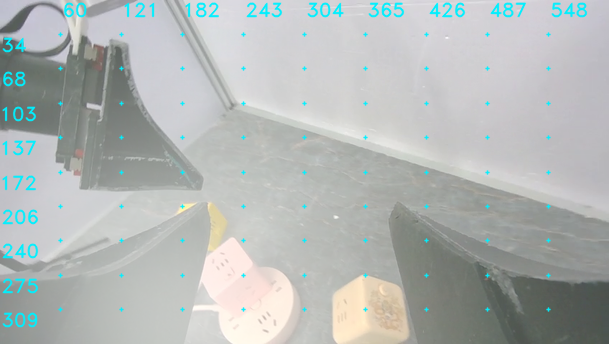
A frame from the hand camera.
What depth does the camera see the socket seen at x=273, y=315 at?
36.7cm.
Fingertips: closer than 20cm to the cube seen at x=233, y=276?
No.
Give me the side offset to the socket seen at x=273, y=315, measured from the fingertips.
Left: 3.4cm.
